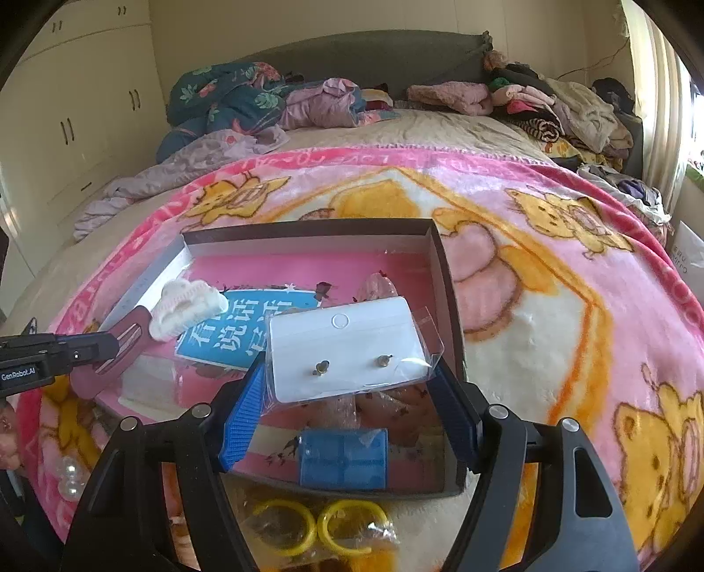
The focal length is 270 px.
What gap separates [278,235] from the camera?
11.09 inches

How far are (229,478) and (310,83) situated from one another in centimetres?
136.6

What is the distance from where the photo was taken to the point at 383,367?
3.94 inches

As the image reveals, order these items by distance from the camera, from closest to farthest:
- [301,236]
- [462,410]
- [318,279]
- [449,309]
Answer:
[462,410] < [449,309] < [318,279] < [301,236]

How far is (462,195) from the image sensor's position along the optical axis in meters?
0.37

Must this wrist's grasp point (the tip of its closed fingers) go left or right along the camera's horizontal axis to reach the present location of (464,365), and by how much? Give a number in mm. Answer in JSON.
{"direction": "right", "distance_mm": 59}

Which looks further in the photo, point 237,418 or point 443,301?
point 443,301

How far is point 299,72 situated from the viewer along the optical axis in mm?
1452

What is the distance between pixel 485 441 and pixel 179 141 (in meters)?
1.39

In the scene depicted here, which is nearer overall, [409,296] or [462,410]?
[462,410]

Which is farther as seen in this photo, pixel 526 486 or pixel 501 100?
pixel 501 100

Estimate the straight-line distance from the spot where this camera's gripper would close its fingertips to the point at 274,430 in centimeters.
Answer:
7.2

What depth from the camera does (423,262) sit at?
0.25m

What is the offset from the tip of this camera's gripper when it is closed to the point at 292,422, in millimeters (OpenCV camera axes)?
(-37, 46, 22)

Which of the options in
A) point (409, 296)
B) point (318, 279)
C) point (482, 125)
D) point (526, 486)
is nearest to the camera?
point (526, 486)

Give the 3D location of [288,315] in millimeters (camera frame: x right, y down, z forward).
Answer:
(-27, 12, 118)

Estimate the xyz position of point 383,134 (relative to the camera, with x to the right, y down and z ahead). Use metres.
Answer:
(0.113, -0.511, 0.785)

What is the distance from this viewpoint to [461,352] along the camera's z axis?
0.441 ft

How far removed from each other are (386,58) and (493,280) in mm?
1873

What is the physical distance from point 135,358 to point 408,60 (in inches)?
78.46

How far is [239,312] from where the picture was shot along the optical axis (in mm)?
226

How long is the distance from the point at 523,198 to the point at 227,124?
1141 mm

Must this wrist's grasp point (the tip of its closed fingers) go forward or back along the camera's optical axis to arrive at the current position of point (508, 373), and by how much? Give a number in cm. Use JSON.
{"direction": "forward", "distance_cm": 3.0}

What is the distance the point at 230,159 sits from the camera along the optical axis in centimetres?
70.0

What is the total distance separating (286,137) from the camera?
866 millimetres

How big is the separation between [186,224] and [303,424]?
40.7 cm

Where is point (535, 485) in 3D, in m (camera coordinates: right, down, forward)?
(0.108, 0.115, 0.097)
